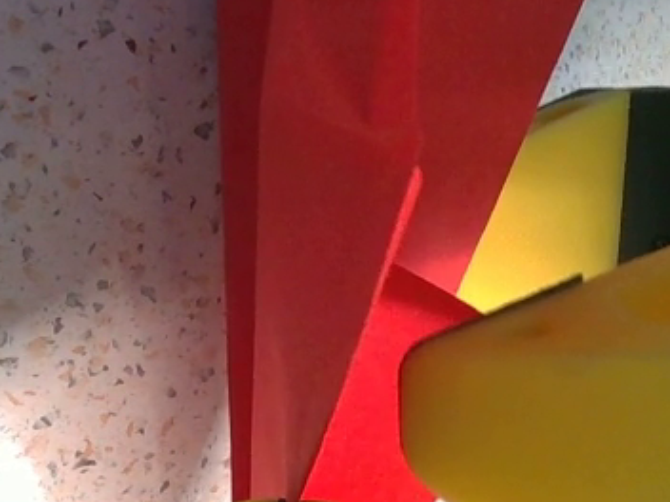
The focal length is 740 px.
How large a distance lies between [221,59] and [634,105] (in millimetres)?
82

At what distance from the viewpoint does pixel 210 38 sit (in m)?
0.140

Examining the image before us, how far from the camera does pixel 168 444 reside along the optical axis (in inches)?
5.65

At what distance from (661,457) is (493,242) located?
0.092m

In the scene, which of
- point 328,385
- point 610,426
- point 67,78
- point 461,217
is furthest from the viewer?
point 461,217

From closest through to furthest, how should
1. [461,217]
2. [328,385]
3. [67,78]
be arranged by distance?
1. [328,385]
2. [67,78]
3. [461,217]

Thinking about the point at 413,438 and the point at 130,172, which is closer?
the point at 413,438

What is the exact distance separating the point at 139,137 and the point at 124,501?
2.70 inches

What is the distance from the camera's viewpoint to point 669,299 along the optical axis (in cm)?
7.1

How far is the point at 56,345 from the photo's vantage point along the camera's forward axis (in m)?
0.124

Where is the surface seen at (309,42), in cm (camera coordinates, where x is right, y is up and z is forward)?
(-0.4, 3.2, 11.4)

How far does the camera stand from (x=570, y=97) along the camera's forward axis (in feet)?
0.554

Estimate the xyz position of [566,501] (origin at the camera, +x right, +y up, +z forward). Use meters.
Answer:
(0.022, -0.024, 0.071)

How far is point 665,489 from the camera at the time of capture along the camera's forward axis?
0.064 meters

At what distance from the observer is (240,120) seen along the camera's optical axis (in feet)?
0.436

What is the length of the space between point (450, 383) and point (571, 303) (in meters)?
0.015

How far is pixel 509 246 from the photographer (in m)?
0.154

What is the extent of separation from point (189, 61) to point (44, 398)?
0.066 metres

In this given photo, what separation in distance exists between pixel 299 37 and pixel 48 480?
0.283 feet

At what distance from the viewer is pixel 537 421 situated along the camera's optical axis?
7.2cm

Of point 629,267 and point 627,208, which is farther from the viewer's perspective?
point 627,208

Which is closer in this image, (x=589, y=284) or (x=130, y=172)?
(x=589, y=284)

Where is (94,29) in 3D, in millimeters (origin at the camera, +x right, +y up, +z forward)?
(-41, 37, 122)
